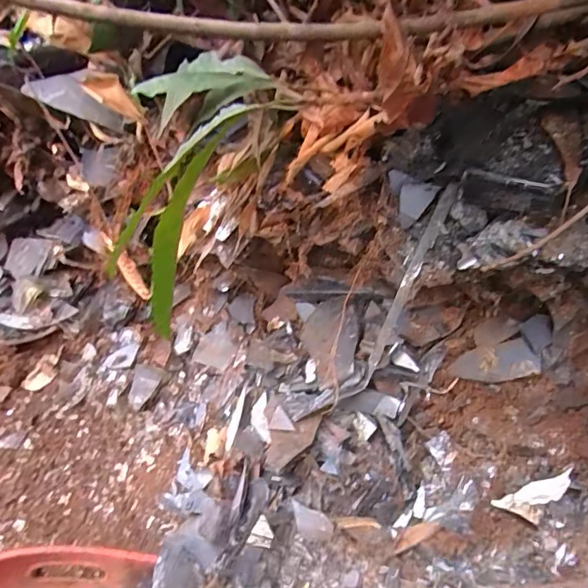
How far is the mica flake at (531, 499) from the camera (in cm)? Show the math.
Edge pixels: (491, 505), (572, 467)
Actual size: about 10.9 cm
Size in the image = sqrt((572 - 491)^2 + (505 - 467)^2) = 89 px
Focal length: about 470 px
Depth = focal length * actual size / size in the image = 470 * 10.9 / 89 = 57.6 cm
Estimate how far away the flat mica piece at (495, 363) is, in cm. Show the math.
Edge pixels: (451, 375), (535, 354)
Actual size: about 12.6 cm
Size in the image = sqrt((535 - 451)^2 + (375 - 354)^2) = 87 px
Depth = focal length * actual size / size in the image = 470 * 12.6 / 87 = 68.1 cm
